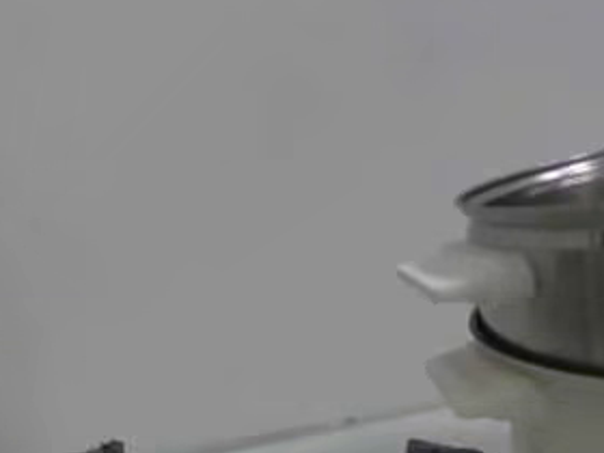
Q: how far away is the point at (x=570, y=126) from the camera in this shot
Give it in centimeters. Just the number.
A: 67.6
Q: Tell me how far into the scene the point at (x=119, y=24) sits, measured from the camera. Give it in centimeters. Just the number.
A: 64.5
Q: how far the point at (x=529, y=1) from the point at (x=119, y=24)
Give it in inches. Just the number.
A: 14.4
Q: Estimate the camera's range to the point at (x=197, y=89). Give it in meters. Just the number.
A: 0.654
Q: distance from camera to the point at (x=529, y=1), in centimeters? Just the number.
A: 66.3
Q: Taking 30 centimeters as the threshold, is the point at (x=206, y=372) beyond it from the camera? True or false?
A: true
